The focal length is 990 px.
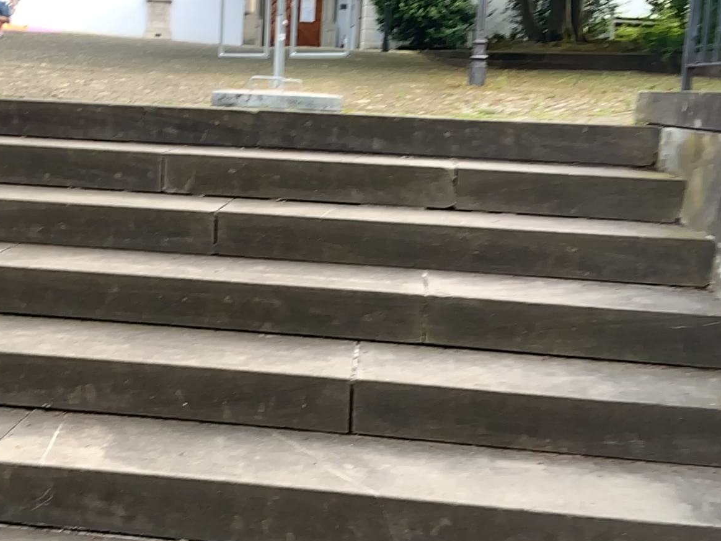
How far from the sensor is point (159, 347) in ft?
8.69

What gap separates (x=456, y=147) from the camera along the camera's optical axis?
3.51m

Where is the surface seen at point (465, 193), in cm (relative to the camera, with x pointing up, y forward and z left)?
(26, 335, -35)

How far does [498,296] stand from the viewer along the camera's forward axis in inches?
112

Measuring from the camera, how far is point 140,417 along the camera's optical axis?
7.89 ft

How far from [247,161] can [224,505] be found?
1598 millimetres

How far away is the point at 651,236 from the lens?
315cm

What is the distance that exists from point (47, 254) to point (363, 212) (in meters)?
1.02

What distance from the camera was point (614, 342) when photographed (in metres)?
2.69

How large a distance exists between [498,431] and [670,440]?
38cm

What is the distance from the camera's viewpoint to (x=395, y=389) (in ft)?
8.15

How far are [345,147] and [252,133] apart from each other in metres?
0.37

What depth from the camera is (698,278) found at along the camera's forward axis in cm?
295

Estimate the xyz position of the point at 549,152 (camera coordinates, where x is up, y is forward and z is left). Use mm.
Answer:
(408, 3482, -648)

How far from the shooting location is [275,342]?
2.67 meters

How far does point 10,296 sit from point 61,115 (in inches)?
45.6

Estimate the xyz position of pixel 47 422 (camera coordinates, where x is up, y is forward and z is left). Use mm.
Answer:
(-366, 2346, 751)
